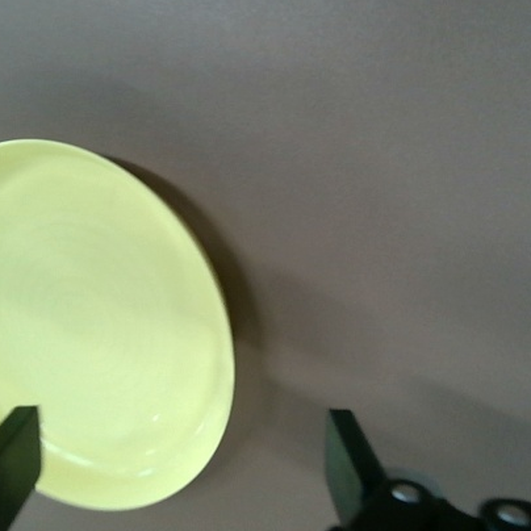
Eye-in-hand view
Check the wrist cam and decide if the hand goes up or down to aim at the yellow plate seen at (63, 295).
Up
is the yellow plate on the gripper's right side
Return a boolean.
False
Along the approach axis only, how far from the fingertips to the yellow plate in cm?
Approx. 8.3 cm
